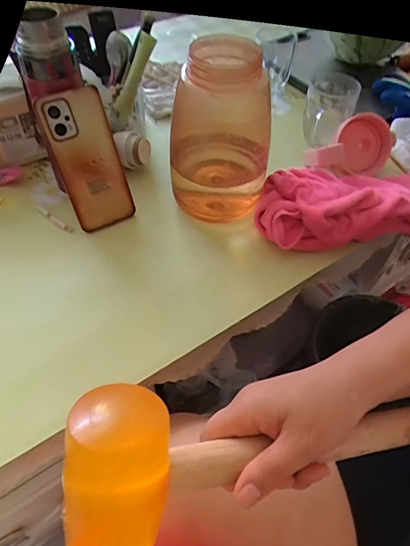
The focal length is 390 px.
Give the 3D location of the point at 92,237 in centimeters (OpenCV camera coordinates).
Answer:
(-14.7, -4.6, 50.7)

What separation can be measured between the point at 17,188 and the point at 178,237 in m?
0.254

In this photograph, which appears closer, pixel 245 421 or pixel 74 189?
pixel 245 421

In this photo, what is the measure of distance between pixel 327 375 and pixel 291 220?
24.6 cm

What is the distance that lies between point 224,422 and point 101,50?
55.2 centimetres

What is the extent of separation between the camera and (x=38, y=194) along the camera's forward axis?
1.853ft

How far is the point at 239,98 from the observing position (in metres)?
0.432

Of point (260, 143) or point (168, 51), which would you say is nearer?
point (260, 143)

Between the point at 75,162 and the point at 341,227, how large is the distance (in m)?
0.334

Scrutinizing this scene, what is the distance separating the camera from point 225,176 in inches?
20.92

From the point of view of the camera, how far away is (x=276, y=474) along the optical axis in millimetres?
249

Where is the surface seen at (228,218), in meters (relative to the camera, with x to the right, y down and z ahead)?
(0.032, -0.074, 0.530)

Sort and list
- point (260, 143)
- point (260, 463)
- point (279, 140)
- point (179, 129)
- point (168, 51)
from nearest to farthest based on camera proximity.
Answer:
point (260, 463) < point (179, 129) < point (260, 143) < point (279, 140) < point (168, 51)

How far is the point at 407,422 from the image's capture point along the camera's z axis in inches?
12.40

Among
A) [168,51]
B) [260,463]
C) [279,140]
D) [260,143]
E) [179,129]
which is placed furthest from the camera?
[168,51]

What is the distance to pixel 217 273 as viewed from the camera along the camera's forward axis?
498 mm

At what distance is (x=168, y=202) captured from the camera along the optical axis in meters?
0.593

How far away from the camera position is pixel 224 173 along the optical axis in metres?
0.530

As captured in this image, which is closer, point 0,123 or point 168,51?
point 0,123

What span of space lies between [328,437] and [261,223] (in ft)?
0.999

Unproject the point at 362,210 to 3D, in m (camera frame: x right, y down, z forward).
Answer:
(0.195, -0.077, 0.484)

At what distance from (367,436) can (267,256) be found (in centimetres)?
25.2

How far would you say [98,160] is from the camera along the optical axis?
1.593 feet
